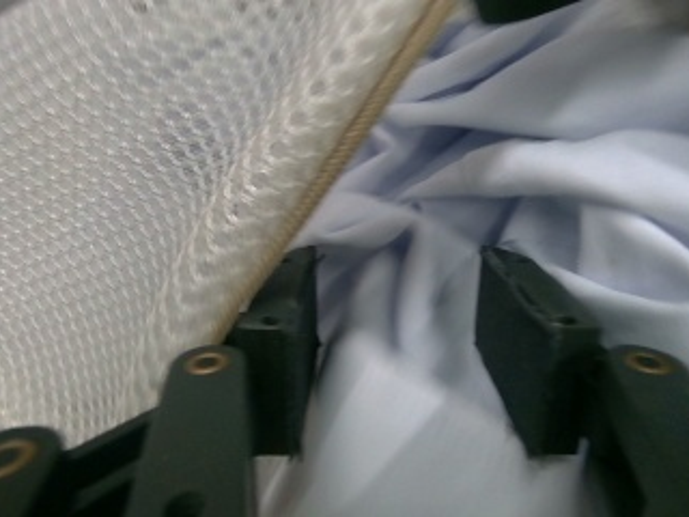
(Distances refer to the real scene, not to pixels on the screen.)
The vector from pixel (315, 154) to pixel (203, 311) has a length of 3.4 centimeters.
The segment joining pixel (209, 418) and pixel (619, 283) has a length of 10.1 centimeters.
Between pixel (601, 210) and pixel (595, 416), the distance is 6.7 centimeters.
